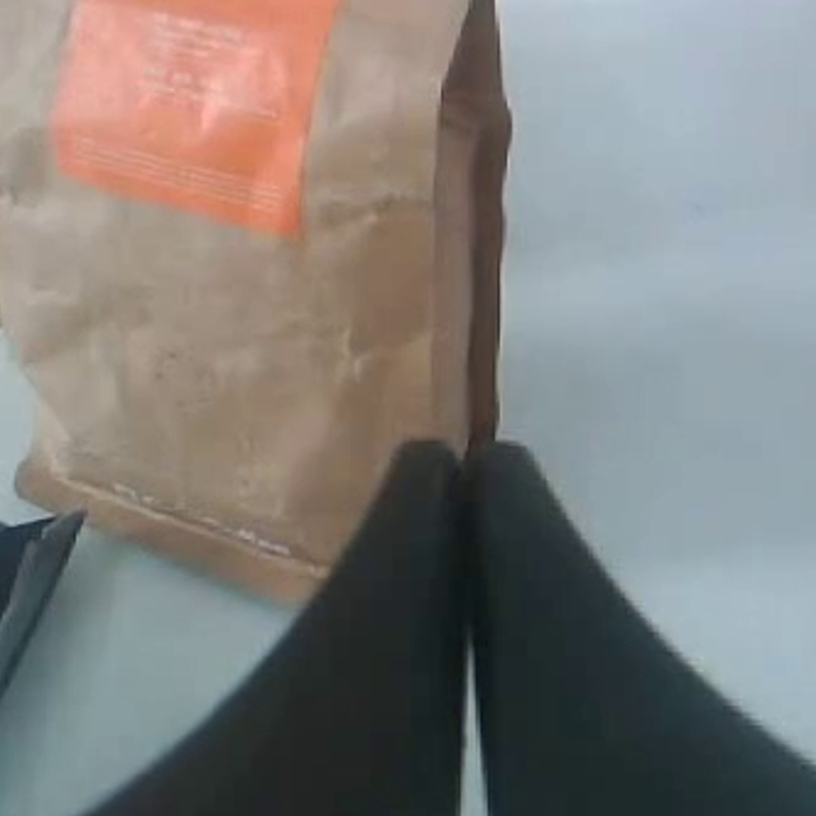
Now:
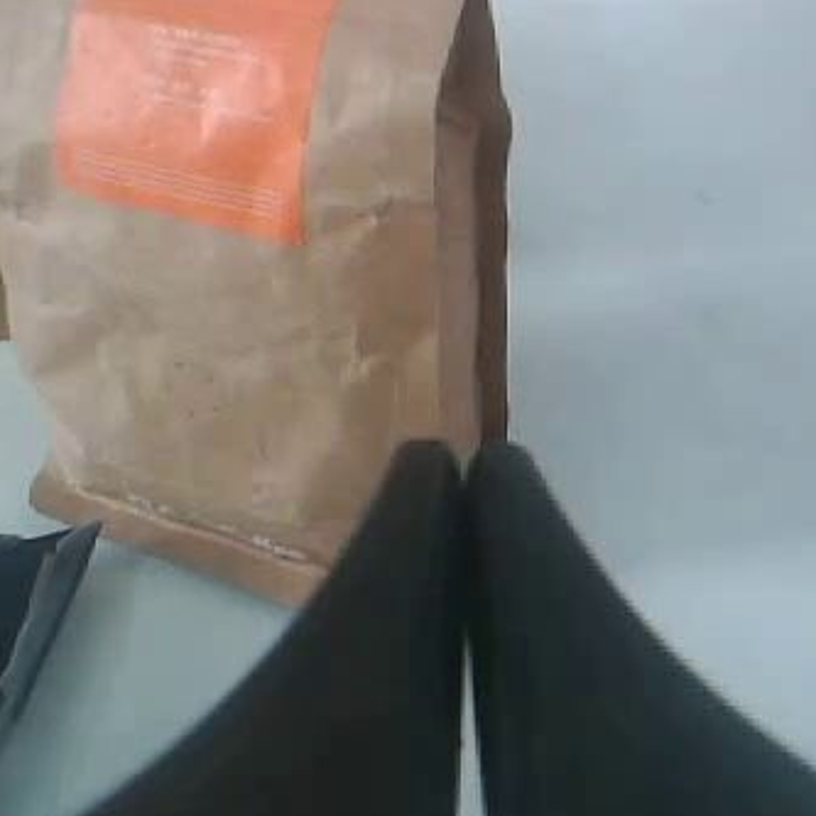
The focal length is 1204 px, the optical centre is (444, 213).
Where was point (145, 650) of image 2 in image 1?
[126, 641]
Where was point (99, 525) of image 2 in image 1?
[83, 514]
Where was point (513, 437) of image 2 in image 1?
[503, 435]
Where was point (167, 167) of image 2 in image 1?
[166, 158]
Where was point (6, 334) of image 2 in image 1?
out of view
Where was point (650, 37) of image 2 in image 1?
[647, 44]
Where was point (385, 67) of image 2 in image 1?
[390, 64]
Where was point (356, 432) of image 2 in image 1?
[346, 429]
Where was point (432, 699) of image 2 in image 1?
on the gripper
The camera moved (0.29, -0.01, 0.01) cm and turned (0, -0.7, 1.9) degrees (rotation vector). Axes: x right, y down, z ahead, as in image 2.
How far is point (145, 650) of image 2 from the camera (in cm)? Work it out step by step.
In image 1: (126, 641)
Lens distortion: small
Without the rotation = (126, 641) rotated by (0, 0.7, -1.9) degrees = (156, 650)
Disparity in x = 156 − 145 = 11 px
Pixels from centre = 156 − 444 = -288 px
Depth = (focal length × move right − pixels from centre × move ahead) / disparity = (1204 × 0.29 − (-288) × 0.01) / 11 = (349.16 − (-2.88)) / 11 = 352.04 / 11 = 32.0 cm
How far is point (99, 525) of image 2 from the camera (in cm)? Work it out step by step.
In image 1: (83, 514)
Lens distortion: small
Without the rotation = (83, 514) rotated by (0, 0.7, -1.9) degrees = (109, 524)
Disparity in x = 109 − 99 = 10 px
Pixels from centre = 109 − 444 = -335 px
Depth = (focal length × move right − pixels from centre × move ahead) / disparity = (1204 × 0.29 − (-335) × 0.01) / 10 = (349.16 − (-3.35)) / 10 = 352.51 / 10 = 35.3 cm
